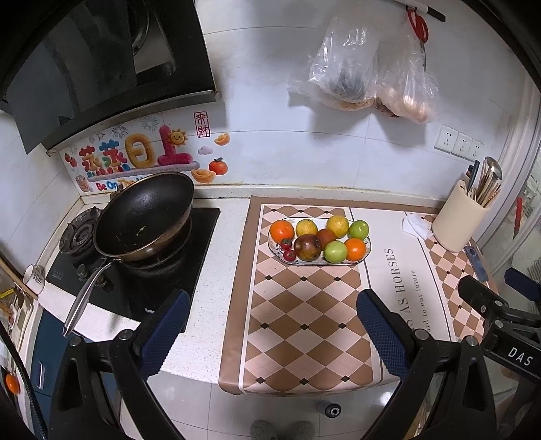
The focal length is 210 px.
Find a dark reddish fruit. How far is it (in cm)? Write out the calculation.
Position in the image: (307, 247)
Edges: (304, 234), (310, 261)
Size in pixels = √((310 - 304)² + (261 - 234)²) = 28 px
True size ≈ 6.5 cm
Distance from the camera = focal length × true size / size in pixels = 210 × 6.5 / 28 = 48.8 cm
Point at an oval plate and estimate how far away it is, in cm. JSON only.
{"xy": [368, 243], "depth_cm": 52.4}
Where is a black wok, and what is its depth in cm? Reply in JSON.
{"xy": [145, 216], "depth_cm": 54.9}
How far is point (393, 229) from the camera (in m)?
0.592
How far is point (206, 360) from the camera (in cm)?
35.1
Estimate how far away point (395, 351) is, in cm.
6.6
